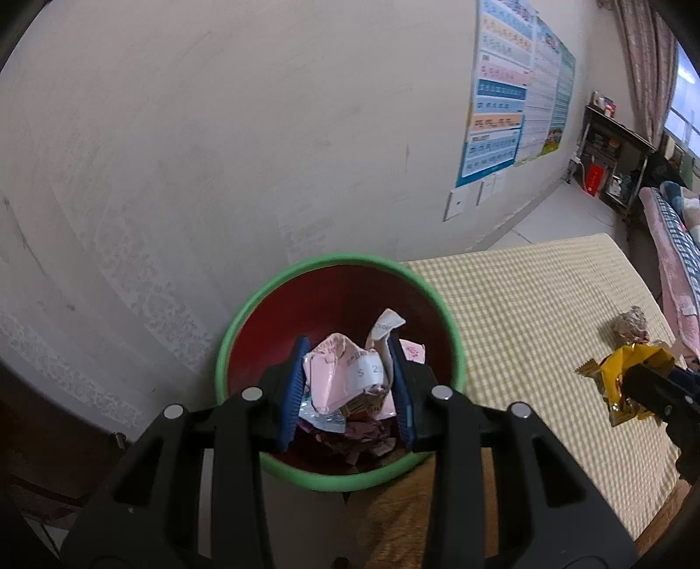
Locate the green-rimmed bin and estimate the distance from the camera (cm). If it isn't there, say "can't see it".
(x=244, y=315), 28 cm
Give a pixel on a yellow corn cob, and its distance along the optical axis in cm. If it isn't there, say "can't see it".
can't see it
